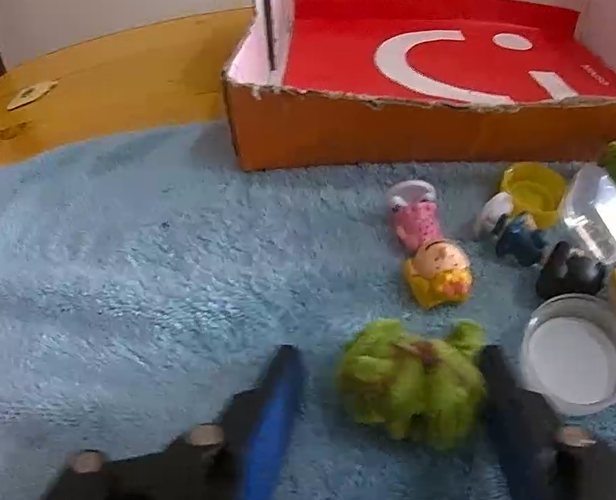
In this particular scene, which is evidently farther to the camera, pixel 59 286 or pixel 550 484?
pixel 59 286

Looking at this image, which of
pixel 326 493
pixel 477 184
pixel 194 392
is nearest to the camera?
pixel 326 493

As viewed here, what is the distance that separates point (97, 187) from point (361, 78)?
0.537ft

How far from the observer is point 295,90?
150mm

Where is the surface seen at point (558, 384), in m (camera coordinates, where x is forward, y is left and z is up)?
(0.110, -0.076, -0.043)

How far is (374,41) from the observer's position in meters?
0.283

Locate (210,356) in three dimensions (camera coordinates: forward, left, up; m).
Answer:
(0.131, 0.033, -0.034)

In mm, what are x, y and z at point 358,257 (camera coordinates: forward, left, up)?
(152, -18, -3)

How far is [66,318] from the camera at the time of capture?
5.73 inches

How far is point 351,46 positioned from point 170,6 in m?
1.115

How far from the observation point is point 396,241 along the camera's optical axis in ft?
0.510

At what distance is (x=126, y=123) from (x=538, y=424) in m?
0.266

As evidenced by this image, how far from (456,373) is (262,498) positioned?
5.5cm

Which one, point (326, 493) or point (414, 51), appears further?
point (414, 51)

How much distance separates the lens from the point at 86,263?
163 millimetres

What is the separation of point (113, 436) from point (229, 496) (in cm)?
7.0

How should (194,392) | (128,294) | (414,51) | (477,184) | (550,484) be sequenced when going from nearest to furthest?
(550,484) → (194,392) → (128,294) → (477,184) → (414,51)

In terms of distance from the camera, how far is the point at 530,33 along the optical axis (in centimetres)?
29.3

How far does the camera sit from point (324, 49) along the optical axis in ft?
0.905

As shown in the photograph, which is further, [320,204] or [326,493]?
[320,204]

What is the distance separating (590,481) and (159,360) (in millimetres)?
126

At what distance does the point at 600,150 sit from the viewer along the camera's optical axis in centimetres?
16.5

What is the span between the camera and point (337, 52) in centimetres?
27.2
